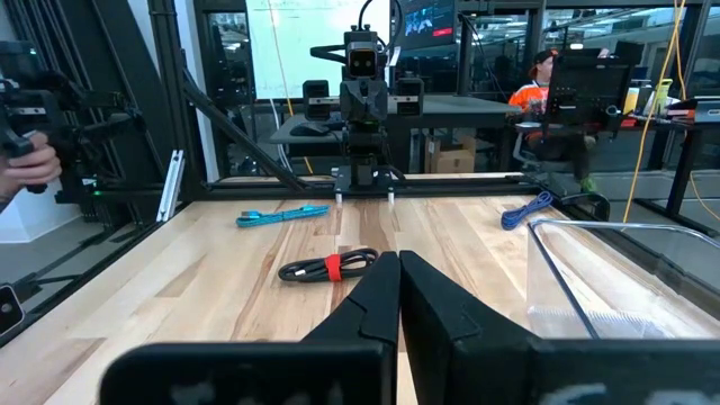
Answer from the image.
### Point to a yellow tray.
The camera can't see the yellow tray from here.

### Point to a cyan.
282,214

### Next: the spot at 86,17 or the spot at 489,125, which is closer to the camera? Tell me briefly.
The spot at 489,125 sits closer.

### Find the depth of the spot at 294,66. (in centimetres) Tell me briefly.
304.3 cm or so.

